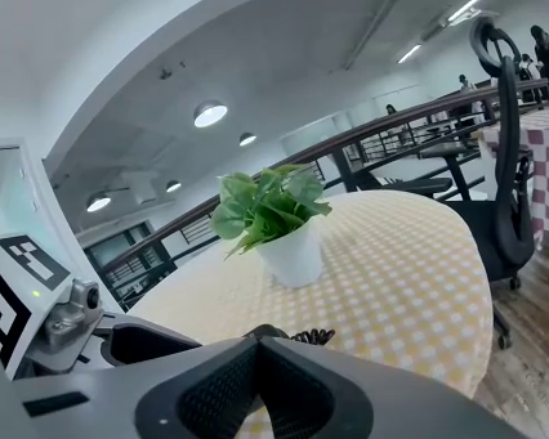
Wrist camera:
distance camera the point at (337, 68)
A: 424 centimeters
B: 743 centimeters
A
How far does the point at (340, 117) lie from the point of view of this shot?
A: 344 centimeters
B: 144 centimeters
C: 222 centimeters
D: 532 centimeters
D
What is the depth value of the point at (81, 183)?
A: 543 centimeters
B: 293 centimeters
B
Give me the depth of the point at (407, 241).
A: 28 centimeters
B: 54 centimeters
A
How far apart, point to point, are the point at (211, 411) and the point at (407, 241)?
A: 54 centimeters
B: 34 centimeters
B
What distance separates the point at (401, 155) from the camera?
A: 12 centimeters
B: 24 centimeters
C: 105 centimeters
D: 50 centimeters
C
